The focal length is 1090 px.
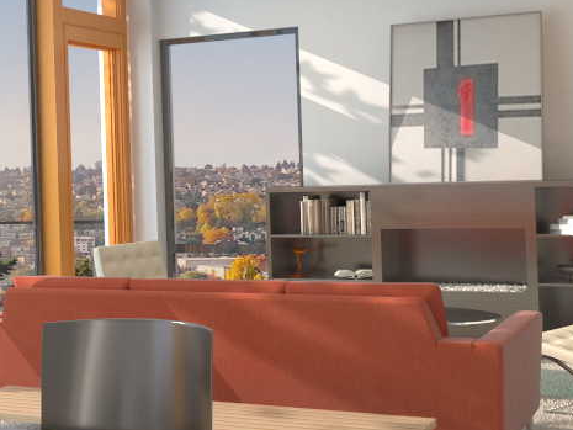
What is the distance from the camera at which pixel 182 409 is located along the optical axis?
8.75ft

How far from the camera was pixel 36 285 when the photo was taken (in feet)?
16.9

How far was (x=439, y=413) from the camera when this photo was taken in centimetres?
451

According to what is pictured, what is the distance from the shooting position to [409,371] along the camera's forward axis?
4501 mm

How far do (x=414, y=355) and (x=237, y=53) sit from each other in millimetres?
5954

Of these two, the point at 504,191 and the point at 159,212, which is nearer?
the point at 504,191

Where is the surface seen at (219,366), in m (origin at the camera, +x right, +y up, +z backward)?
(-0.29, -0.66, -4.81)

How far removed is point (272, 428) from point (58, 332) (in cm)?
162

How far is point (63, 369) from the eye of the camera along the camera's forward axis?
274 centimetres

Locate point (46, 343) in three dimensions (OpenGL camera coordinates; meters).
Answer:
(-0.60, -0.32, -2.73)

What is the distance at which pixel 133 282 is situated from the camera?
16.4 feet

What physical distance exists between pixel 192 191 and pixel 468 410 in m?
6.06

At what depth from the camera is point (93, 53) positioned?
9729 millimetres

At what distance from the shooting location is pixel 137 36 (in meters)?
10.1

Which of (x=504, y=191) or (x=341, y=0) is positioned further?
(x=341, y=0)

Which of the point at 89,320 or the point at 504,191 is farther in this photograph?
the point at 504,191

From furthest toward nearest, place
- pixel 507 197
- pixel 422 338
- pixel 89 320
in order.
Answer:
1. pixel 507 197
2. pixel 422 338
3. pixel 89 320

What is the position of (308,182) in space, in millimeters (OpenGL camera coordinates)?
(190, 285, -9728)

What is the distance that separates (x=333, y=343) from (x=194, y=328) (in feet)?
6.54

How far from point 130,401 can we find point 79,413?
13 cm

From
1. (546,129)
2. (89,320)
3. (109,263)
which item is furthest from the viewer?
(546,129)

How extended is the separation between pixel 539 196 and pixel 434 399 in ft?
14.3

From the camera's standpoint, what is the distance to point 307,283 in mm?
4685
